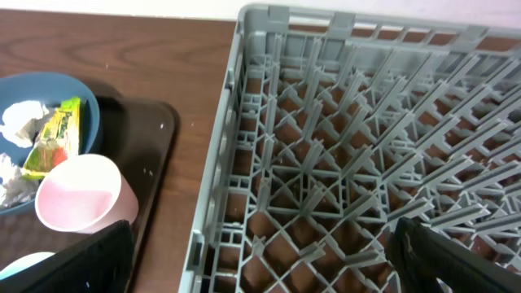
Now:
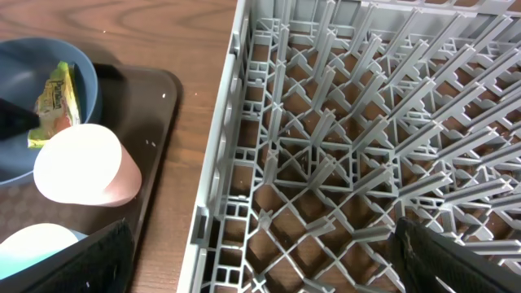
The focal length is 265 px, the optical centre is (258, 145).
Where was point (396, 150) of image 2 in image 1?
[382, 177]
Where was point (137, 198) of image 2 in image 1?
[134, 226]
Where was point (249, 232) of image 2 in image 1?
[243, 259]
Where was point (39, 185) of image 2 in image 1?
[39, 213]
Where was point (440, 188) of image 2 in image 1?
[426, 213]
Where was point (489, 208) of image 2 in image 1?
[474, 233]
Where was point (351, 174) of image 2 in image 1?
[341, 201]
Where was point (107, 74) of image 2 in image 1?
[108, 106]
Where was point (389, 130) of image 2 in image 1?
[376, 158]
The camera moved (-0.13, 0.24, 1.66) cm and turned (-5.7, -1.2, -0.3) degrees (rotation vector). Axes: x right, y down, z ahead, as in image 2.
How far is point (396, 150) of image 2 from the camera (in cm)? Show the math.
Same point in image 1: (382, 177)
Lens distortion: small
With the camera's turn undone = (382, 177) rotated by (5.7, 1.2, 0.3) degrees = (388, 151)
Disparity in x = 388 − 396 = -8 px, too small to triangulate
Depth ≈ 32.1 cm
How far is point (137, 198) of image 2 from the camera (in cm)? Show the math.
Same point in image 1: (134, 226)
Lens distortion: small
With the camera's turn undone = (134, 226) rotated by (5.7, 1.2, 0.3) degrees = (143, 197)
Disparity in x = 143 − 137 = 6 px, too small to triangulate
Depth ≈ 31.2 cm
